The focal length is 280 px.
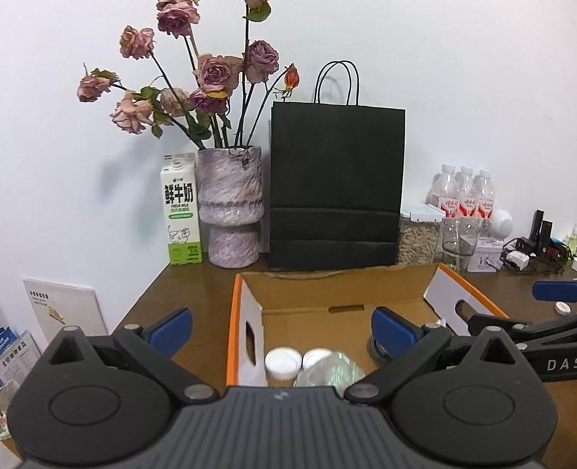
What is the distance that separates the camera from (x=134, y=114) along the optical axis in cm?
36.7

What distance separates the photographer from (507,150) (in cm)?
58.1

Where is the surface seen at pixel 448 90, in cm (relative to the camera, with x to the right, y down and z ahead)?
(39.6, -35.4, 54.5)

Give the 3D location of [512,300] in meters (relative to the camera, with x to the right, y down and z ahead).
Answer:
(0.448, 0.129, 0.419)

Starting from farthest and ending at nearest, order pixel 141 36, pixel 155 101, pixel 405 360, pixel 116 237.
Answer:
pixel 116 237 > pixel 155 101 > pixel 141 36 > pixel 405 360

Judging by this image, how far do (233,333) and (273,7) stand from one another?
2.187ft

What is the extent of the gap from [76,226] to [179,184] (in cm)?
44.2

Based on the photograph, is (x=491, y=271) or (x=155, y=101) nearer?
(x=155, y=101)

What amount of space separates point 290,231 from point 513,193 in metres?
0.67

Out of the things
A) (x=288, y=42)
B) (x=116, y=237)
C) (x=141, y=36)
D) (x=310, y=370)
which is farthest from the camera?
(x=116, y=237)

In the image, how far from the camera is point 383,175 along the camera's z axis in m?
0.51

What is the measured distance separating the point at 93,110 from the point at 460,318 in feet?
3.04

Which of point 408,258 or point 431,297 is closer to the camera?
point 431,297

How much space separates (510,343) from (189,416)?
10.1cm

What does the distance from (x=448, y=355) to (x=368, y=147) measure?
18.57 inches

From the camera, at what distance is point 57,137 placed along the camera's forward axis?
0.58 metres

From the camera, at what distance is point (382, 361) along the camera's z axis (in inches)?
12.23

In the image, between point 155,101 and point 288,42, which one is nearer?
point 155,101

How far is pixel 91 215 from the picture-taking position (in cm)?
66.0

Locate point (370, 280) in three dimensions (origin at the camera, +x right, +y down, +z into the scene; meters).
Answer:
(0.127, 0.070, 0.420)

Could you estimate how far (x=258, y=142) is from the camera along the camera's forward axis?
0.60 m

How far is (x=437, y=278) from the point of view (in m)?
0.42

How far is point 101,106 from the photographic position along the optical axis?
0.57 metres
